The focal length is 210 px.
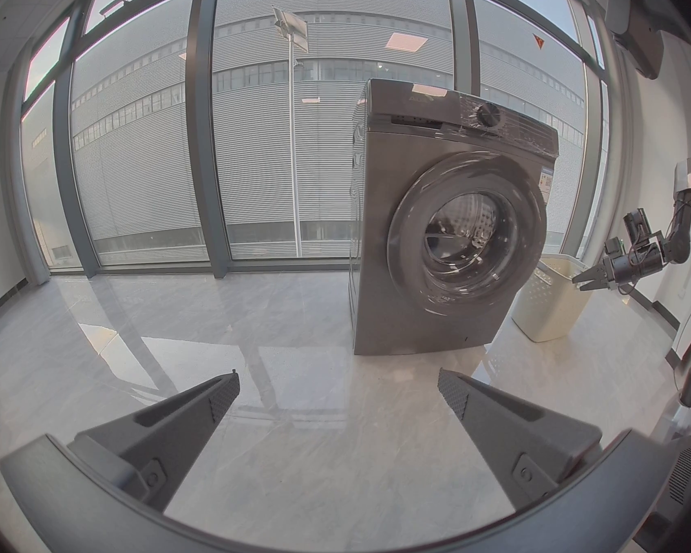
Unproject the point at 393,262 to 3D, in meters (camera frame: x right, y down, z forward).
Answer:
(0.120, -0.036, 0.524)

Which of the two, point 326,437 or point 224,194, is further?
point 224,194

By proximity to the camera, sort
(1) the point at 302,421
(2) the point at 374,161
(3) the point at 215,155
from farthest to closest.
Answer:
(3) the point at 215,155 > (1) the point at 302,421 > (2) the point at 374,161

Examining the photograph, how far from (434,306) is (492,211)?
13.26 inches

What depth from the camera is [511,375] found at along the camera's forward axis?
656 mm

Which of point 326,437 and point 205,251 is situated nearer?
point 326,437

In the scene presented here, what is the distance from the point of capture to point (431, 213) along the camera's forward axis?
1.638ft

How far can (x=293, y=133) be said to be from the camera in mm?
978

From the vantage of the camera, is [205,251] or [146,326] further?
[205,251]

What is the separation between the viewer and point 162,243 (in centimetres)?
118.7

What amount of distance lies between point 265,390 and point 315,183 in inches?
41.33

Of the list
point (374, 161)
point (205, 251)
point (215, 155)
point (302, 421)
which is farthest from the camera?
point (205, 251)

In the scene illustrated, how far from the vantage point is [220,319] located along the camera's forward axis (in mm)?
897

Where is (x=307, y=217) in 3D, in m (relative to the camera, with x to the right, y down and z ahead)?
(-0.225, -0.354, 1.233)

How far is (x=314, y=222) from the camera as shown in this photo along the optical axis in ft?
4.100

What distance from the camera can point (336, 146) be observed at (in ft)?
3.397

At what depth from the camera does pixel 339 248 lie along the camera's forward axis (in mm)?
1351

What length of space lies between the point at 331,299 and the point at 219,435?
30.15 inches

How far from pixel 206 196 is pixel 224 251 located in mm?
386

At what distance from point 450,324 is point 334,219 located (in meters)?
0.873

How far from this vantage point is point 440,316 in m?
0.675

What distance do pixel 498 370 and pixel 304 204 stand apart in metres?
1.264

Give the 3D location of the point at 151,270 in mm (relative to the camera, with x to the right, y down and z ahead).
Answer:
(-1436, -27, 1205)
